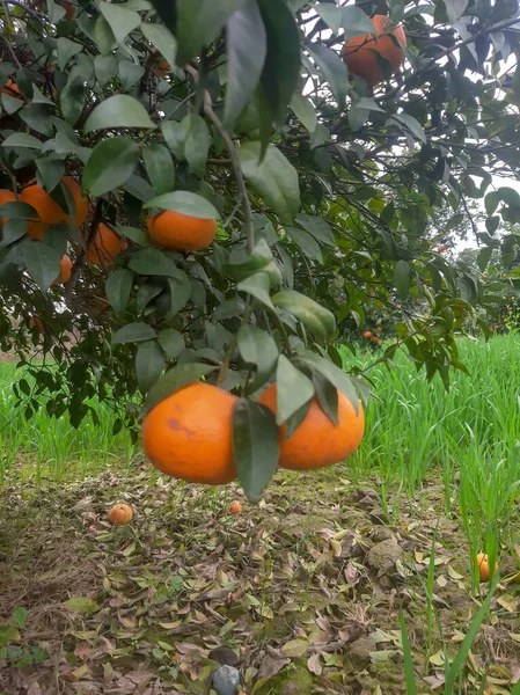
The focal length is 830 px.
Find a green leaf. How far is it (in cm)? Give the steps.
Pixel: (255, 446)
Edge pixels: (251, 401), (257, 500)
Size in the image = √((257 − 251)² + (500 − 401)²) = 99 px
Real size ≈ 6.9 cm
Distance from the camera = focal length × real size / size in the image = 830 × 6.9 / 99 = 57.8 cm
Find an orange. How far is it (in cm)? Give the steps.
Pixel: (319, 434)
Edge pixels: (280, 434), (363, 433)
Size in the image = √((363 − 280)² + (434 − 433)²) = 83 px
Real size ≈ 6.2 cm
Distance from the camera = focal length × real size / size in the image = 830 × 6.2 / 83 = 62.0 cm
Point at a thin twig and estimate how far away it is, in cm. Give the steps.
Pixel: (233, 160)
Edge pixels: (189, 65), (251, 250)
Size in the image = √((251 − 189)² + (250 − 65)²) = 195 px
Real size ≈ 13.9 cm
Distance from the camera = focal length × real size / size in the image = 830 × 13.9 / 195 = 59.2 cm
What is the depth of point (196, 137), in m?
0.64
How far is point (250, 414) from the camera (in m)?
0.58
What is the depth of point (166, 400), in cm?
62.9
